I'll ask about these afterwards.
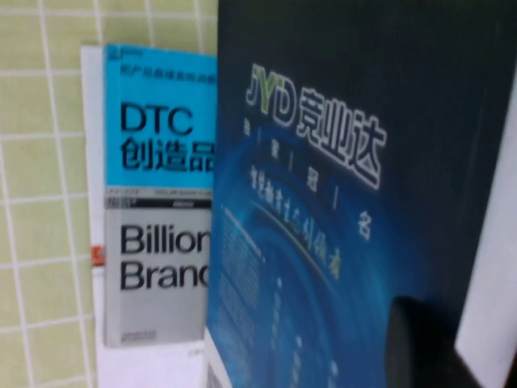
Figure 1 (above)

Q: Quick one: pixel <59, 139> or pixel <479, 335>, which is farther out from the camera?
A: pixel <59, 139>
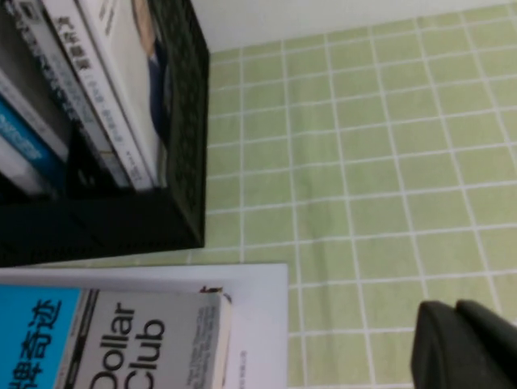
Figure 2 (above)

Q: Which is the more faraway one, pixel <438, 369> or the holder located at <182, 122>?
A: holder located at <182, 122>
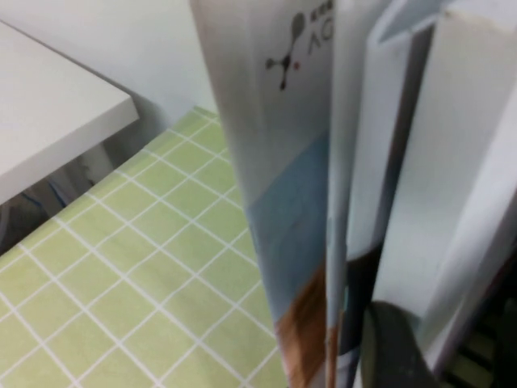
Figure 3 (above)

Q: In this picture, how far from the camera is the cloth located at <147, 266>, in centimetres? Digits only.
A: 42.1
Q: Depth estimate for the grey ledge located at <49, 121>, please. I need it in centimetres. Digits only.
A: 60.2
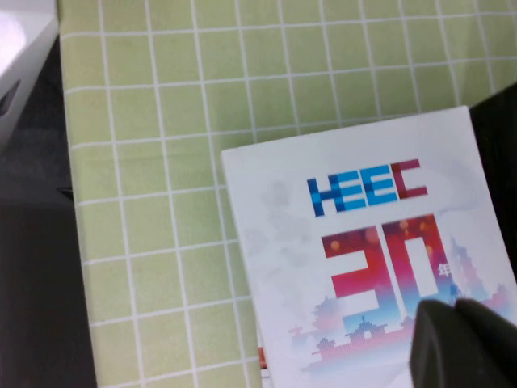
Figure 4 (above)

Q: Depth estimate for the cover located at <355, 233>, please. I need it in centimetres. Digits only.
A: 39.9
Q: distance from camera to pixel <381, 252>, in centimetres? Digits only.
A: 39.9
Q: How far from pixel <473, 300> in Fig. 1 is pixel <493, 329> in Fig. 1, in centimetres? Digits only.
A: 0.7
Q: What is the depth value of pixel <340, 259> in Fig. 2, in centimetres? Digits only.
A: 41.8
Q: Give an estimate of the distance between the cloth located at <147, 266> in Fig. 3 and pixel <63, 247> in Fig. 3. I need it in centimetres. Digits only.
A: 8.7
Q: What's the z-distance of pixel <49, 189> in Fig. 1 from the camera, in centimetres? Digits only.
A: 37.1
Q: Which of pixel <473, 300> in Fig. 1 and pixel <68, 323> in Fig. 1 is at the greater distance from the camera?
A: pixel <68, 323> in Fig. 1
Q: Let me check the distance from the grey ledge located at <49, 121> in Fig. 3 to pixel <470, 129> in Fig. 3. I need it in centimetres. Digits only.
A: 60.1
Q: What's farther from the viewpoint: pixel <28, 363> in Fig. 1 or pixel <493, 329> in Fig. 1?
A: pixel <28, 363> in Fig. 1
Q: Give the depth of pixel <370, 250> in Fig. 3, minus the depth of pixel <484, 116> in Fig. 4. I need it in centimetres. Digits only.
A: -34.4
